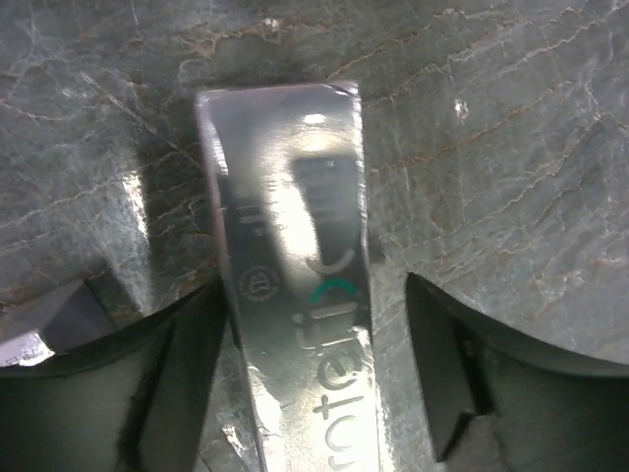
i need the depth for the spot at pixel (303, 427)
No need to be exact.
0.14 meters
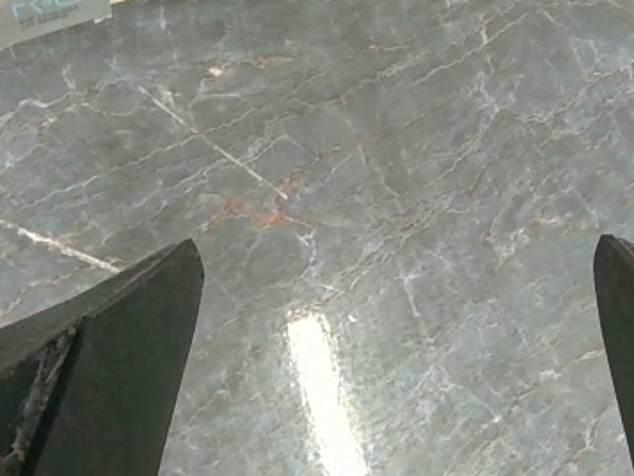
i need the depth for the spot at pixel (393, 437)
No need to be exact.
0.38 meters
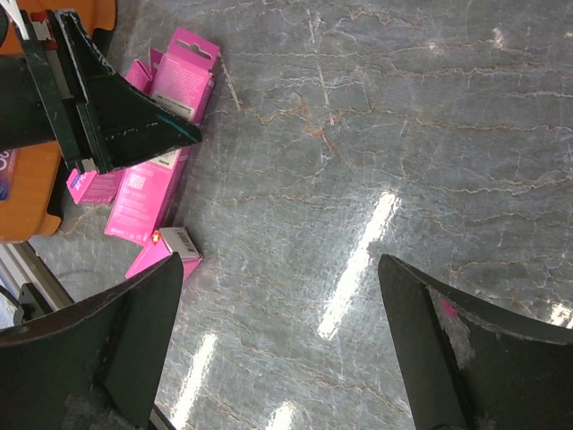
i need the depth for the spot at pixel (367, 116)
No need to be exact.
0.23 meters
